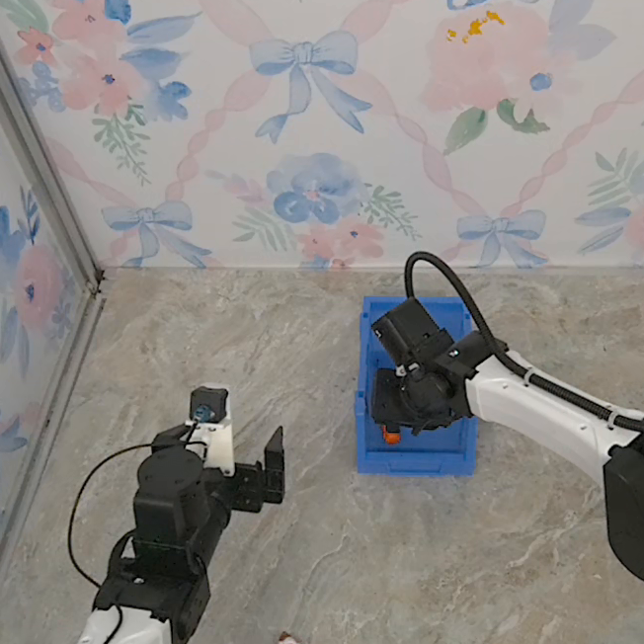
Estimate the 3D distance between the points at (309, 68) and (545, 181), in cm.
38.8
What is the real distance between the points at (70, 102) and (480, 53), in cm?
56.5
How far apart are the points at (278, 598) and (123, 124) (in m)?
0.68
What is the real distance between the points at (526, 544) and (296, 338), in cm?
46.5
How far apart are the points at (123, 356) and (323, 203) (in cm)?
38.6
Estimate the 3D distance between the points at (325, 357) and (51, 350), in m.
0.44
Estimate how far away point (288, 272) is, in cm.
122.8
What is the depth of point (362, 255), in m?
1.24
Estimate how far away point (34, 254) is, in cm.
110.6
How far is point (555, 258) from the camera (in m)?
1.25
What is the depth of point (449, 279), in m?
0.77
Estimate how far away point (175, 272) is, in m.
1.23
